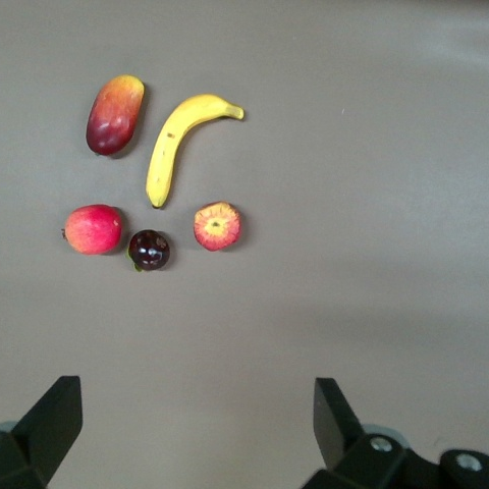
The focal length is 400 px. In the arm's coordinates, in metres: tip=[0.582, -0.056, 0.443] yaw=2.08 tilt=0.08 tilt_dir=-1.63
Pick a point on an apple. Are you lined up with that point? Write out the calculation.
Apple: pixel (216, 225)
Going straight down, the gripper lands at: (235, 276)
Gap right in the image ≈ -0.023 m
Gap up in the image ≈ 0.077 m
Image right, in the arm's axes = (cos(yaw), sin(yaw)) = (cos(2.08), sin(2.08)) = (-0.487, 0.873)
Image up, in the arm's axes = (-sin(yaw), cos(yaw)) = (-0.873, -0.487)
Move = gap right · image right + gap up · image up = -0.023 · (-0.487, 0.873) + 0.077 · (-0.873, -0.487) = (-0.056, -0.058) m
New position = tip + move = (0.582, -0.056) + (-0.056, -0.058) = (0.526, -0.114) m
Length of the move = √((-0.056)² + (-0.058)²) = 0.081 m
Lined up (within 0.02 m)? 0.081 ≥ 0.02, so no
